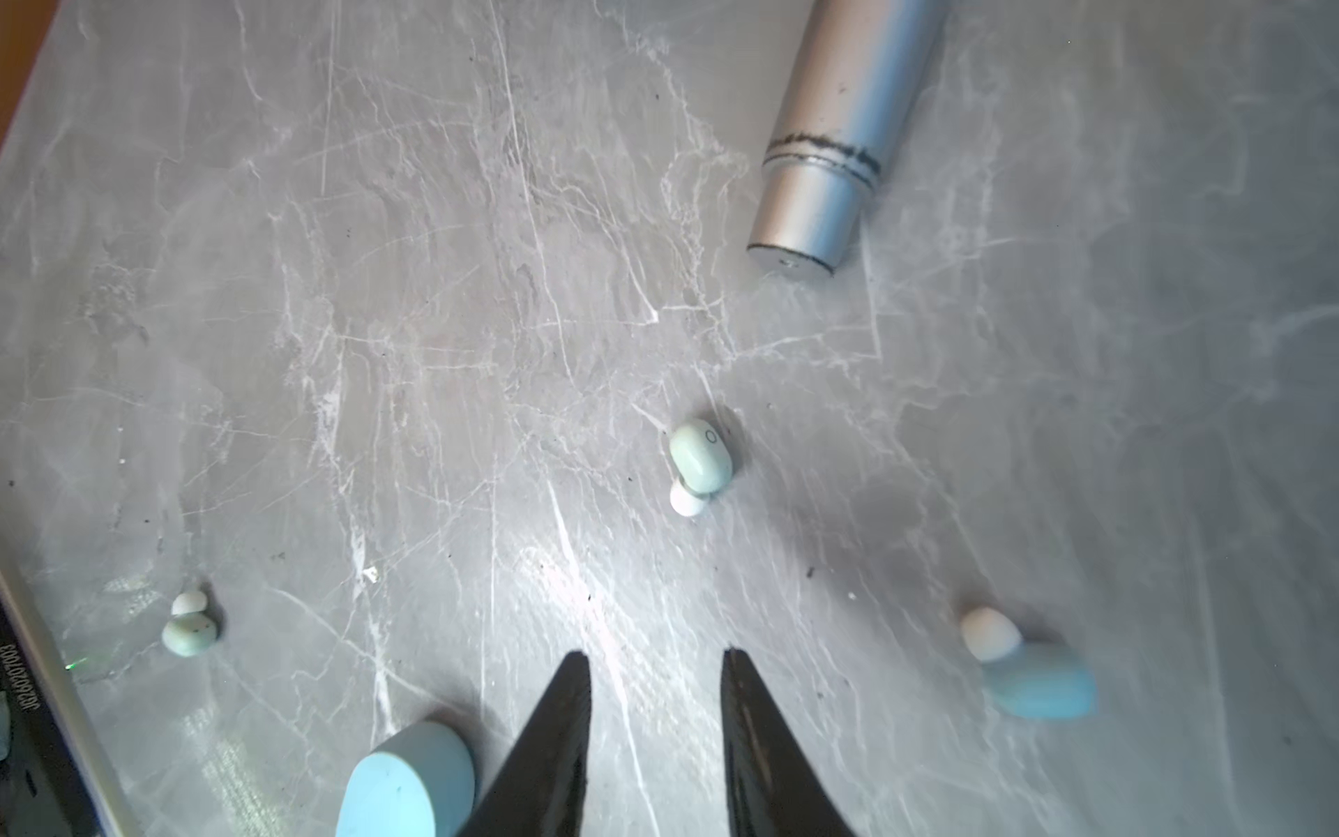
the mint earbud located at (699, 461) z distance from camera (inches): 5
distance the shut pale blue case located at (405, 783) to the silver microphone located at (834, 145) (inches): 9
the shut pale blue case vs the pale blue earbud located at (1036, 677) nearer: pale blue earbud
